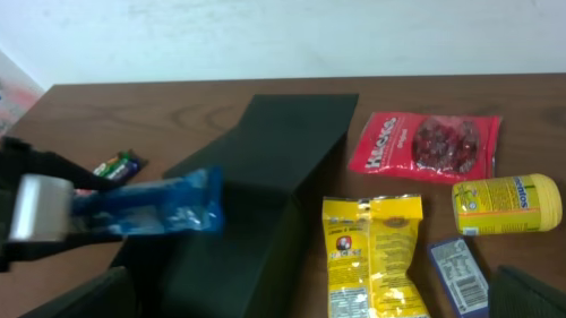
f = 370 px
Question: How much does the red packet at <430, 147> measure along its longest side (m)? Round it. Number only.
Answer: 0.16

